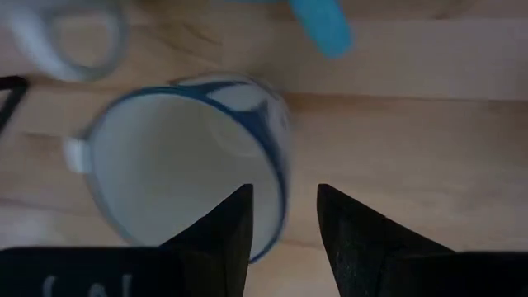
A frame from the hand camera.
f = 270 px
Taken left-right from the claw, the white mug at pixel (x=34, y=15) is located 4.2 in to the left.
Along where the gripper points, the separation between its tips and the white mug at pixel (x=34, y=15) is 1.1 in.
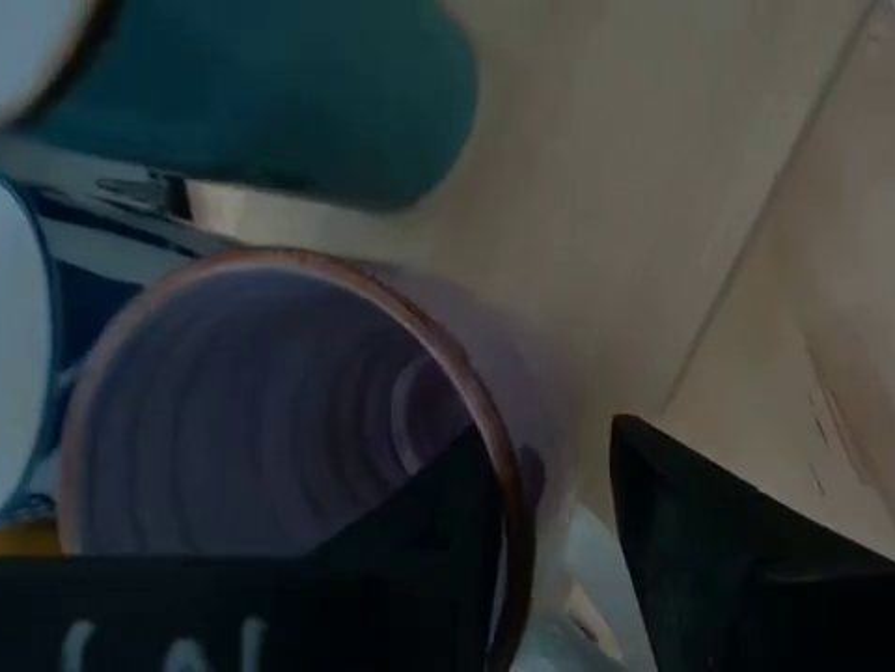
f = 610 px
Taken left-right from the claw, the blue mug at pixel (x=34, y=260) is located 4.4 in to the left.
Along where the gripper points, the separation between its tips and the blue mug at pixel (x=34, y=260) is 1.1 in.
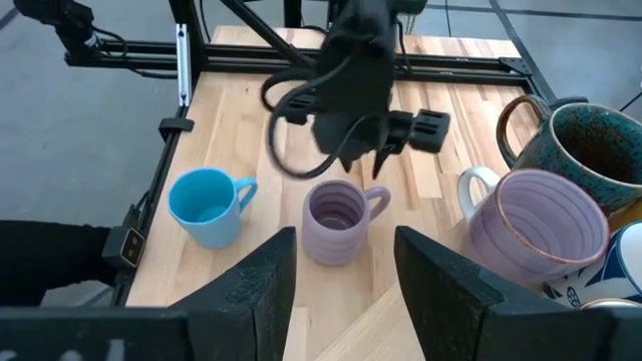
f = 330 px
Taken left-right from the claw, the blue mug at pixel (x=206, y=204) is located 7.1 in to the left.
Along where the gripper points, the separation between its tips and the purple mug at pixel (x=339, y=215) is 12.5 in.
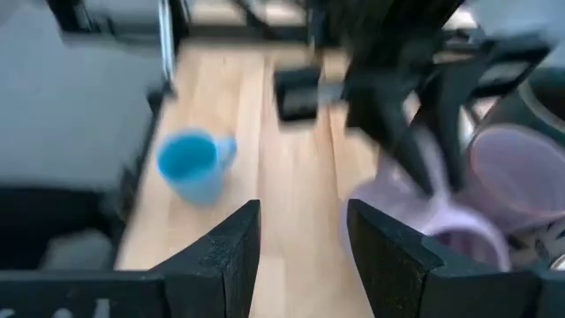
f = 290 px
Taken left-right from the claw, the purple mug at pixel (x=448, y=221) is located 3.7 in to the right.
Along where the gripper points, the separation between its tips and the blue mug at pixel (x=195, y=155) is 13.3 in.
